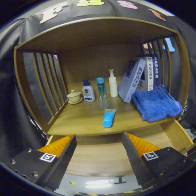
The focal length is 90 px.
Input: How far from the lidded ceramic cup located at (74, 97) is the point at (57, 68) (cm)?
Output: 23.7
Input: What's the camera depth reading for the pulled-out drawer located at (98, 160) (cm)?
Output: 26.3
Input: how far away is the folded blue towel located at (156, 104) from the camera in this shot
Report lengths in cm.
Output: 26.0
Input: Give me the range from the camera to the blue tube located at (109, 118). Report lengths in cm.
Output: 28.5
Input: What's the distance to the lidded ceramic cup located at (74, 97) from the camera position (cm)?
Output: 49.0
